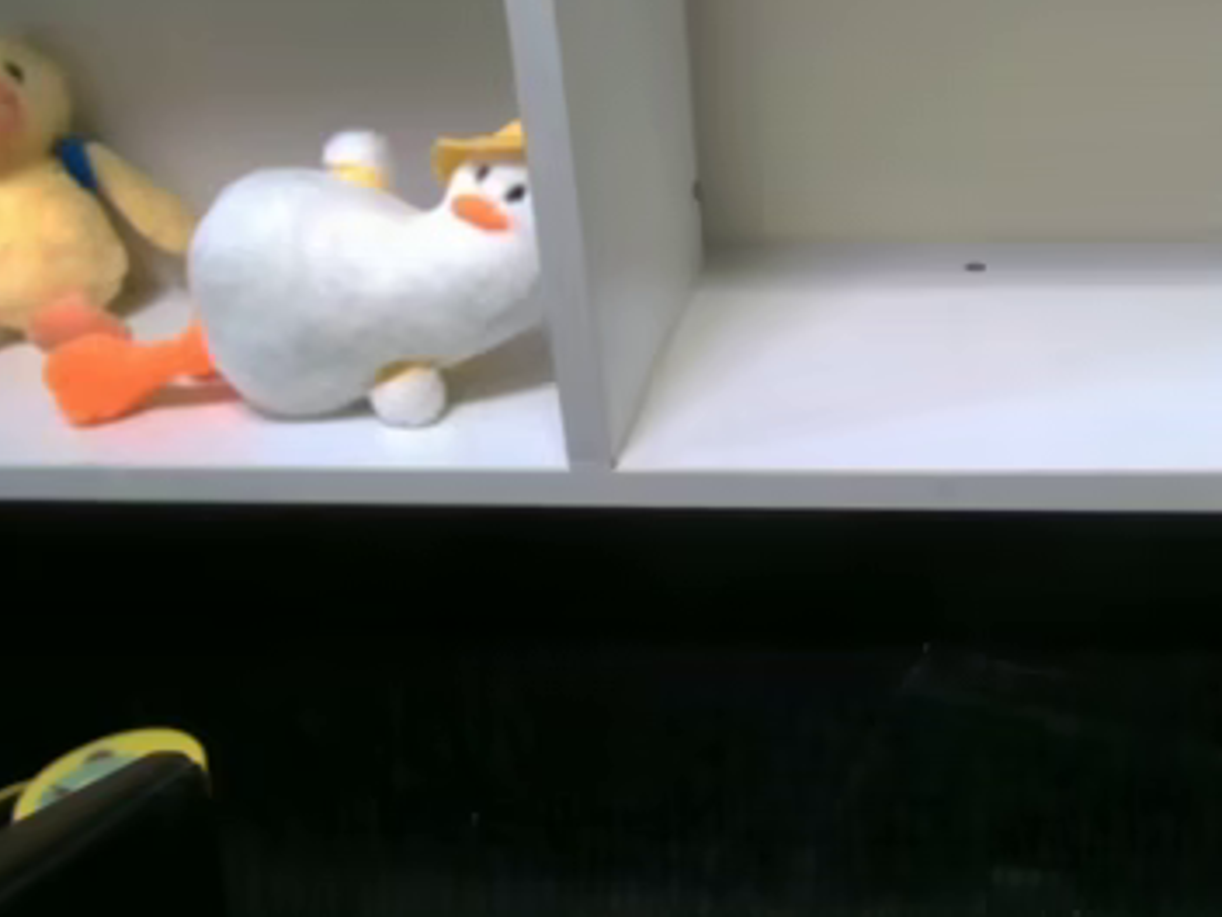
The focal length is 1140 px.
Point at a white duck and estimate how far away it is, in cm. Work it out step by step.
Pixel: (359, 290)
Edges: (286, 171), (296, 413)
Size in the image = √((296 - 286)² + (413 - 171)²) = 242 px
True size ≈ 7.4 cm
Depth = focal length · true size / size in the image = 1140 · 7.4 / 242 = 34.9 cm
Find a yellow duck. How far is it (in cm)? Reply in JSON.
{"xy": [26, 248], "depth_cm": 41.0}
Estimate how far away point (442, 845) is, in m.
0.318
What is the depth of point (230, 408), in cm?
36.0
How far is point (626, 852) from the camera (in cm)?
31.1
